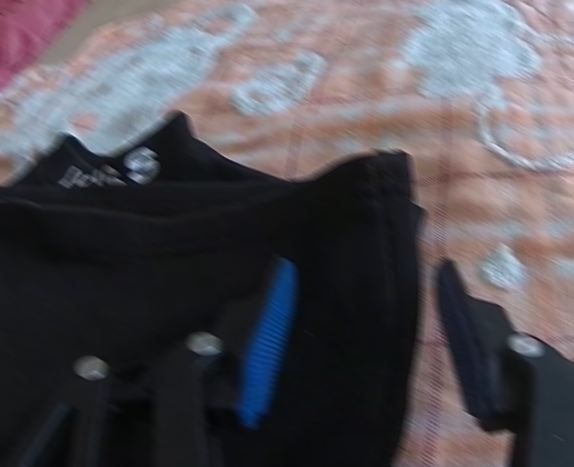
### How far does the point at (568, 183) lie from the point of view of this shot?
The point at (568, 183) has a depth from the camera of 140 millimeters.

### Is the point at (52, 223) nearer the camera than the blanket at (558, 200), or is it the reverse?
In the comparison between the point at (52, 223) and the blanket at (558, 200), the closer to the camera is the blanket at (558, 200).

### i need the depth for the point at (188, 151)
The photo places the point at (188, 151) at a depth of 213 millimeters.

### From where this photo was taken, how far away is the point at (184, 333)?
The photo places the point at (184, 333) at a depth of 156 millimeters.

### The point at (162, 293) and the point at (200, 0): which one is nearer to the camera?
Comparing the point at (162, 293) with the point at (200, 0), the nearer to the camera is the point at (162, 293).

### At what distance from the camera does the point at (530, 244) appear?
In camera coordinates, the point at (530, 244) has a depth of 134 millimeters.

